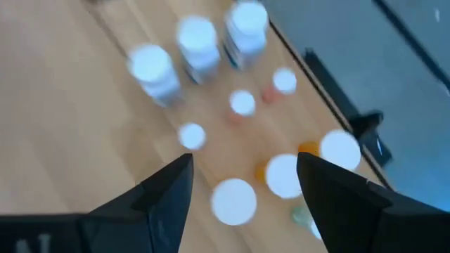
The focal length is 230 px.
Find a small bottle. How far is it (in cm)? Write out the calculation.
Pixel: (150, 66)
Edges: (140, 86), (172, 62)
Apparent span = √((172 - 140)² + (86 - 62)²) = 40 px
Physical span ≈ 4.1 cm
Distance = focal length · physical span / apparent span = 230 · 4.1 / 40 = 23.6 cm
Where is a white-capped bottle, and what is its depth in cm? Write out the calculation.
Pixel: (197, 34)
Edges: (182, 54), (216, 43)
Apparent span = √((216 - 182)² + (54 - 43)²) = 36 px
Physical span ≈ 3.7 cm
Distance = focal length · physical span / apparent span = 230 · 3.7 / 36 = 23.6 cm
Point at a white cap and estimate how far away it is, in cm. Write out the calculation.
Pixel: (233, 197)
Edges: (233, 178), (233, 225)
Apparent span = 225 - 178 = 47 px
Physical span ≈ 4.4 cm
Distance = focal length · physical span / apparent span = 230 · 4.4 / 47 = 21.5 cm
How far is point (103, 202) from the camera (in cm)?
31.5
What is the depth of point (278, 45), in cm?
32.8
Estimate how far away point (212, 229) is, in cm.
32.2
